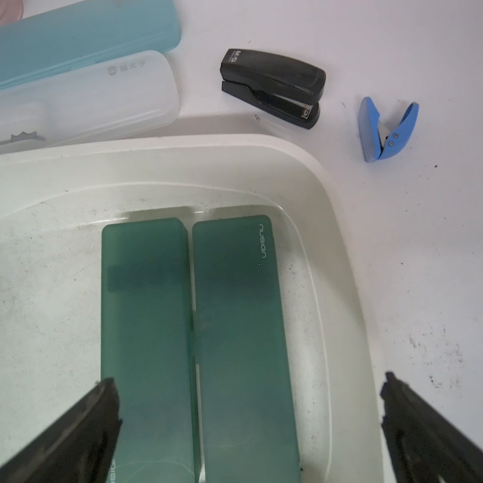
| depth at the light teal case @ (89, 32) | 0.297 m. |
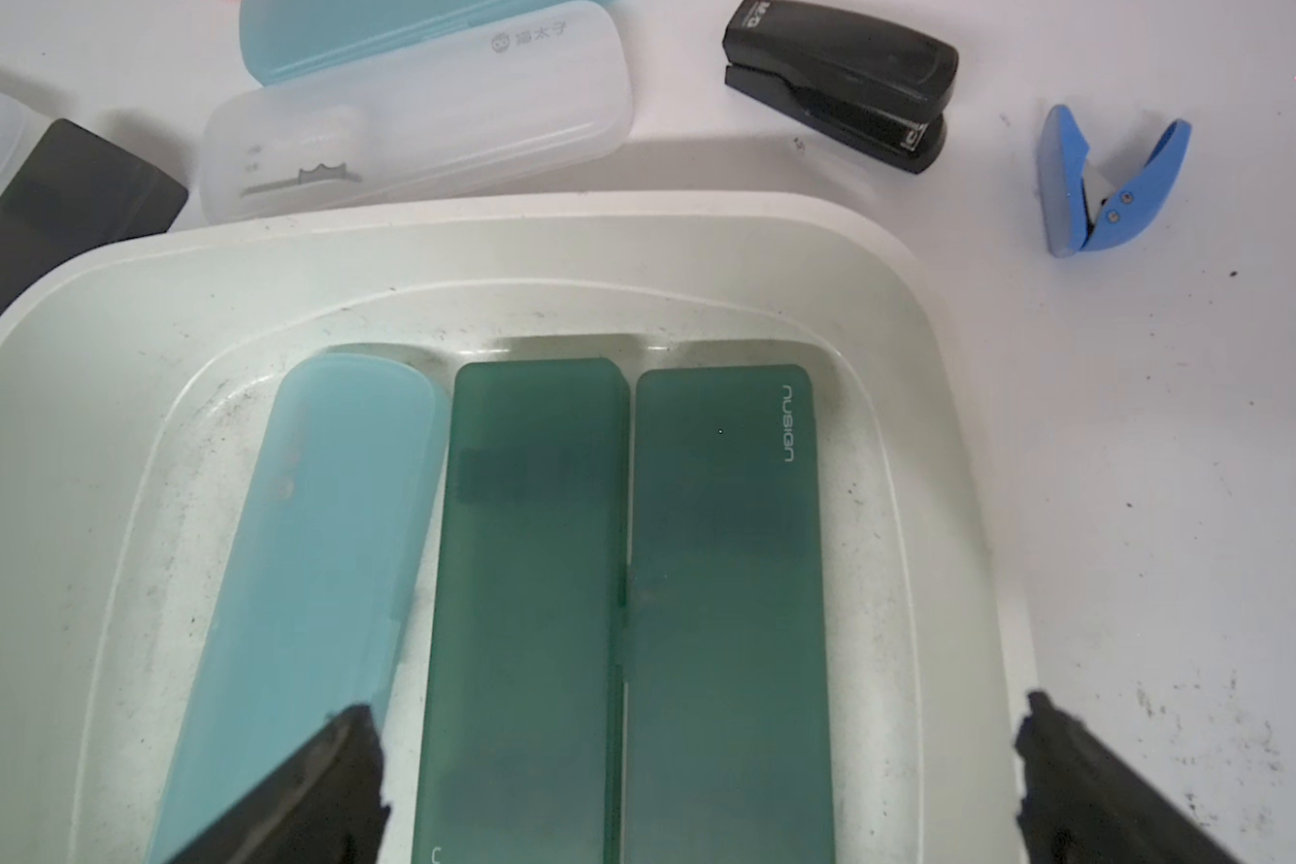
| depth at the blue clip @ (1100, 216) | 0.258 m. |
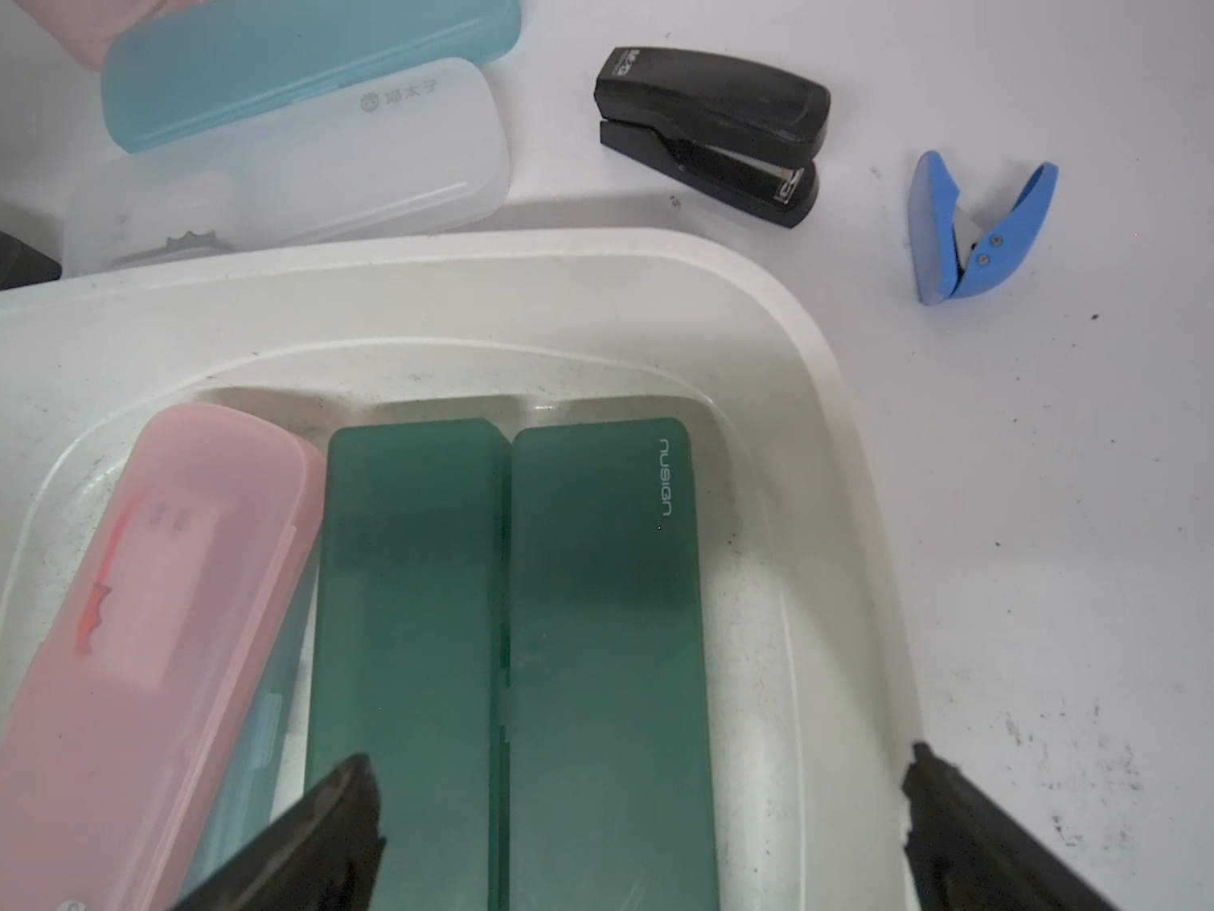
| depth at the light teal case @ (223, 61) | 0.283 m. |
